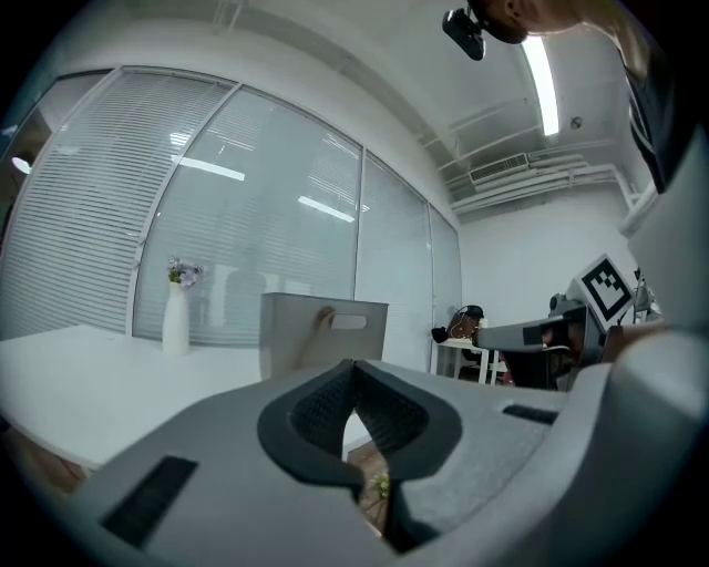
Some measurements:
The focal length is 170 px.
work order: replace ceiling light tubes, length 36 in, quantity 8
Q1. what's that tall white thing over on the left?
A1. it's a white vase with some purple flowers in it.

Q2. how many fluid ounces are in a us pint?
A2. there are 16 us fluid ounces in a us pint.

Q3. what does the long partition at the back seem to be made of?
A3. glass panels in frames

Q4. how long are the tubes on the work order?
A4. 36 in

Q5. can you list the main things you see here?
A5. there's a white table, a vase of flowers, a grey box with a handle hole, window blinds, a ceiling light, a black and white marker and part of a person.

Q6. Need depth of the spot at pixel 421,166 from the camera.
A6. About 2.01 m

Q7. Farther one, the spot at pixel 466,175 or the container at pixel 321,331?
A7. The spot at pixel 466,175

